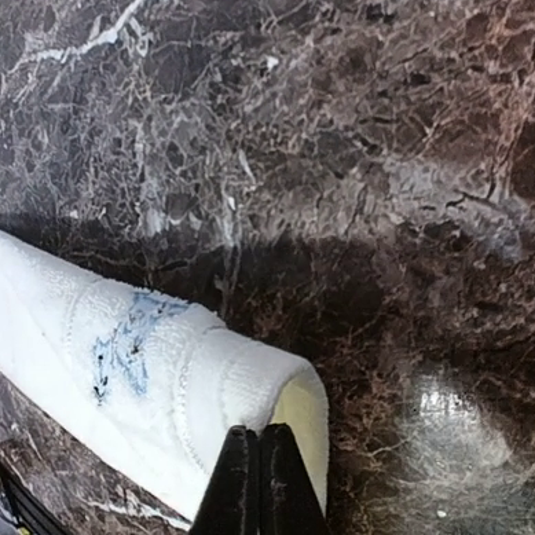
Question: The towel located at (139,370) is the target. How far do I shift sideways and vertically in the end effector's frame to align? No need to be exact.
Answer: Left 4 cm, down 2 cm.

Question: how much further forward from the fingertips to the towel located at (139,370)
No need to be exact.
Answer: 4 cm.

